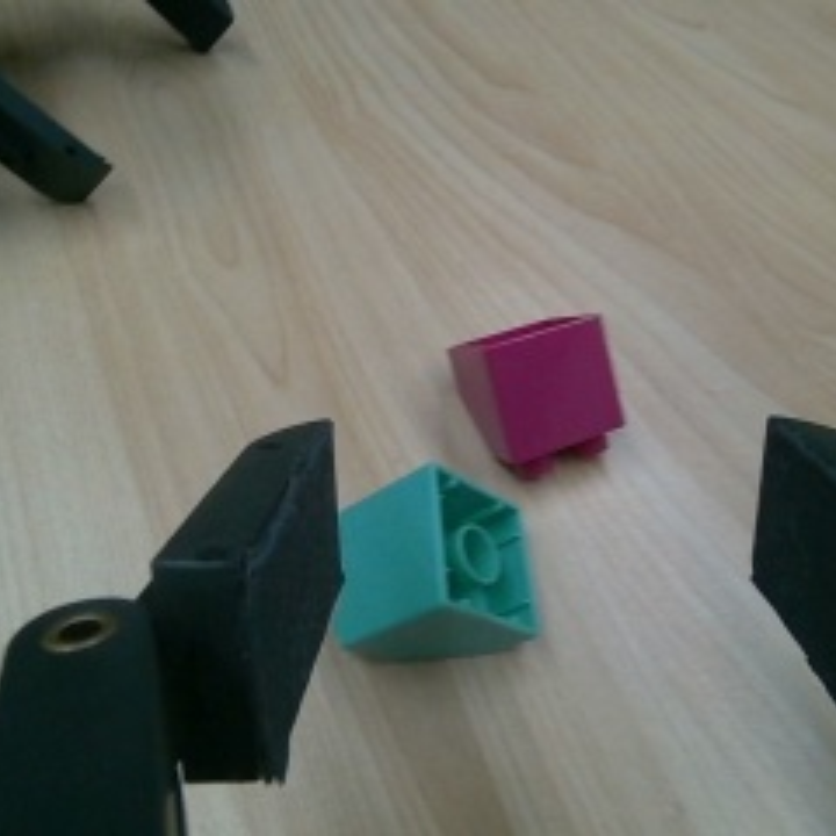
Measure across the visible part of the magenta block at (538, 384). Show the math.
Real span ≈ 3.1 cm
Edge pixels: (522, 329), (558, 453)
Span in pixels = √((558 - 522)² + (453 - 329)²) = 129 px
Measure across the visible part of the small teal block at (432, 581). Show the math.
Real span ≈ 4.0 cm
Edge pixels: (425, 465), (437, 656)
Span in pixels = √((437 - 425)² + (656 - 465)²) = 191 px
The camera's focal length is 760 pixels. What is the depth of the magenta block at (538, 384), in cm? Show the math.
Depth = focal length · real span / span in pixels = 760 · 3.1 / 129 = 18.3 cm
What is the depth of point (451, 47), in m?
0.30
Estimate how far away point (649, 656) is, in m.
0.17
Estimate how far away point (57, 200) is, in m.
0.23
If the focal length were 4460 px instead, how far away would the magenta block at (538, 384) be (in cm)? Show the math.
Depth = focal length · real span / span in pixels = 4460 · 3.1 / 129 = 107.2 cm
